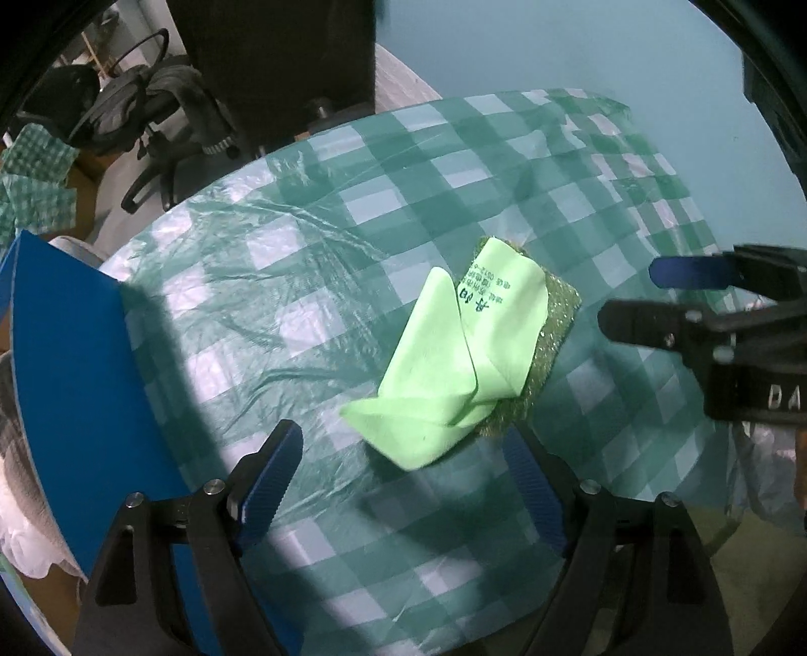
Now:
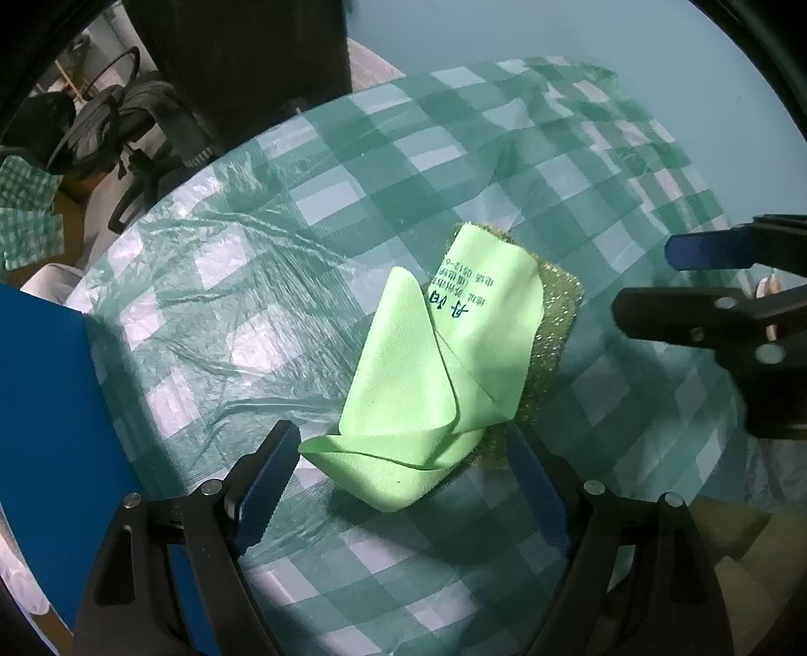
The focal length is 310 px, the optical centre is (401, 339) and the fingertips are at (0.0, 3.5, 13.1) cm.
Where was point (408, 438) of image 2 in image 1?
[437, 401]
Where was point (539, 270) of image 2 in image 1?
[546, 280]
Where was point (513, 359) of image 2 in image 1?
[522, 348]
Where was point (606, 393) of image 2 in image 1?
[595, 387]
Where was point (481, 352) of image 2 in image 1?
[497, 340]
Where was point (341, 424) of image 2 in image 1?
[381, 388]
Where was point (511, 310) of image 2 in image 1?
[522, 309]
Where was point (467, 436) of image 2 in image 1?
[481, 407]
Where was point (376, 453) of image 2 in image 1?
[407, 414]
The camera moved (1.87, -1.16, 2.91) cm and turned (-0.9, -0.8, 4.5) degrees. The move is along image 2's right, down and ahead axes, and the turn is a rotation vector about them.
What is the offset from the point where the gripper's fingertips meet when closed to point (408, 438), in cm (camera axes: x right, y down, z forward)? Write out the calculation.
Match in image 1: (437, 401)
Lens distortion: small
With the camera's turn undone = (437, 401) rotated by (0.9, 0.8, -4.5) degrees = (446, 393)
Shift in y = 393 - 438 = -45 px
Pixels from centre = 393 - 339 = 54 px
Depth = (focal length × move down - pixels from centre × move ahead) / shift = (310 × (-1.16) - 54 × 2.91) / (-45) = (-359.6 - 157.14) / (-45) = -516.74 / (-45) = 11.5 cm
Right of the camera = (x - centre x) × depth / focal length = (408 - 401) × 11.5 / 310 = 0.3 cm
Down from the camera = (y - centre y) × depth / focal length = (438 - 339) × 11.5 / 310 = 3.7 cm
From the fingertips = (right, down, depth) - fingertips = (0.3, 3.7, 11.5) - (0.0, 3.5, 13.1) = (0.3, 0.2, -1.6) cm
Between the fingers? yes
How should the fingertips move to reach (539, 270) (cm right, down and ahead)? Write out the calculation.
Match in image 1: (546, 280)
Lens distortion: small
With the camera's turn undone = (546, 280) rotated by (0.9, 0.8, -4.5) degrees = (546, 263)
Shift in x = 546 - 539 = 7 px, too small to triangulate
Depth by eye ≈ 14.3 cm
Right of the camera ≈ 7.0 cm
Down from the camera ≈ -3.5 cm
From the fingertips = (right, down, depth) - fingertips = (7.0, -3.5, 14.3) - (0.0, 3.5, 13.1) = (7.0, -7.0, 1.2) cm
Between the fingers? no
